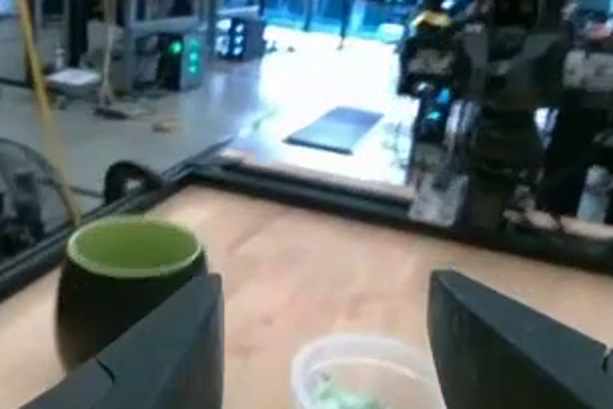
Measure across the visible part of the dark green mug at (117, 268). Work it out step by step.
Real span ≈ 9.8 cm
Endpoints: (57, 314), (176, 225)
Span in the image = √((176 − 57)² + (314 − 225)²) = 149 px
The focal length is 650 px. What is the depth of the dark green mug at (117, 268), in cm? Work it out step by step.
Distance from the camera = focal length × real span / span in the image = 650 × 9.8 / 149 = 42.8 cm
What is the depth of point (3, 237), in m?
1.87
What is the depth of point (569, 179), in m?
1.15
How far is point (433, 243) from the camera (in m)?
0.76
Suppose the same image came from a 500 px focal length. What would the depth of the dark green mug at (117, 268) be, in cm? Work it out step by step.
Distance from the camera = focal length × real span / span in the image = 500 × 9.8 / 149 = 32.9 cm
